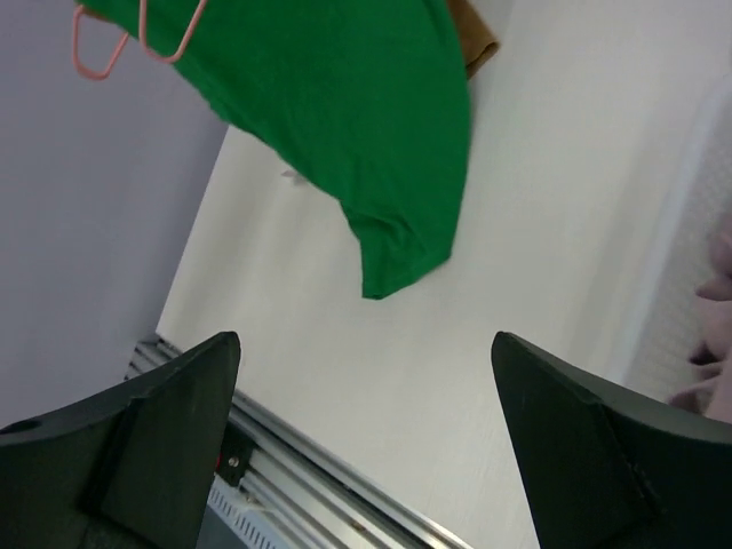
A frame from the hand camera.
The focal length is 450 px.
### Work out how much farther the surface at column 109, row 200 lies from the camera than the surface at column 675, row 268 does. Give it in centimetres.
Roughly 48.2 centimetres.

### How far off is the surface at column 313, row 300 from whoever took this picture in centimetres?
Looks like 61.6 centimetres.

### Which is closer to the camera if you compare the surface at column 414, row 221 and the surface at column 135, row 239?
The surface at column 414, row 221.

### So how far away from us is the surface at column 605, row 90 in this picture in centimetres?
44.0 centimetres.

### How far off is the surface at column 135, row 239 from the surface at column 605, row 90 in centimetres?
Close to 78.7 centimetres.

### Less than 20 centimetres between the lens and the surface at column 585, row 28? Reply YES or NO.
NO

